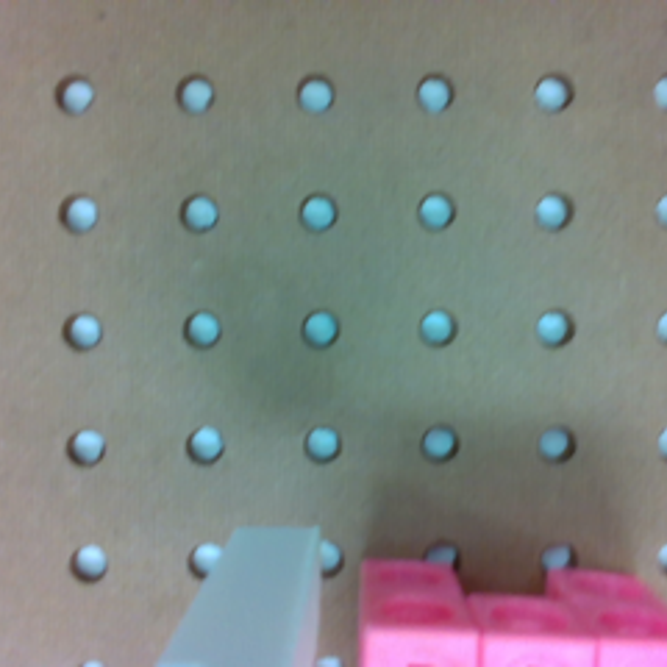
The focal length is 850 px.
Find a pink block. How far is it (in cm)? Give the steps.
Location: (529, 632)
Endpoints: (482, 630), (585, 630)
Apparent size = 585 − 482 = 103 px
Physical size ≈ 1.7 cm
Depth = focal length × physical size / apparent size = 850 × 1.7 / 103 = 14.0 cm
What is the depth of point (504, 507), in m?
0.171
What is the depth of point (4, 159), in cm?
16.9
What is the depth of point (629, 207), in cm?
17.0
